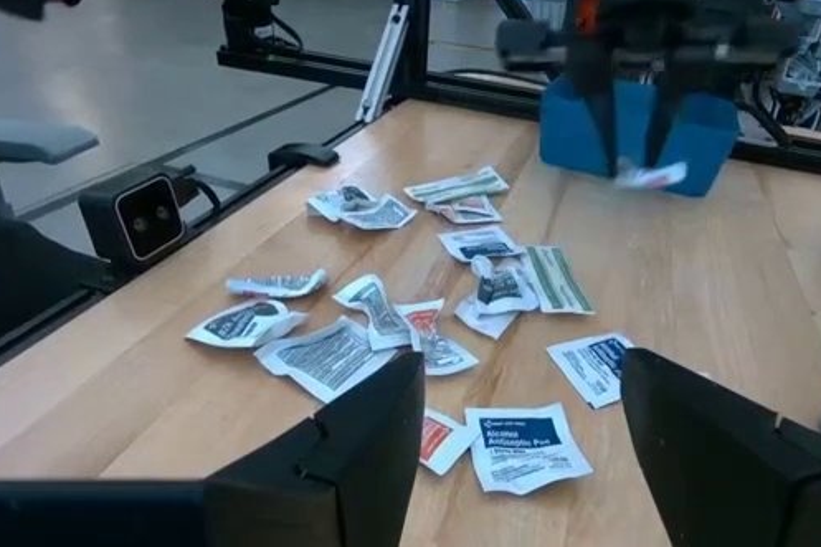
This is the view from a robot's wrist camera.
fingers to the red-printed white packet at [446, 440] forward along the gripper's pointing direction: 10.7 cm
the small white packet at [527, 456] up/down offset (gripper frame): down: 10.5 cm
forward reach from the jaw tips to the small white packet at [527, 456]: 10.2 cm
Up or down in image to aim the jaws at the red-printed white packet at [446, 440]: down
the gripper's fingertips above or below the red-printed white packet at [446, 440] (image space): above
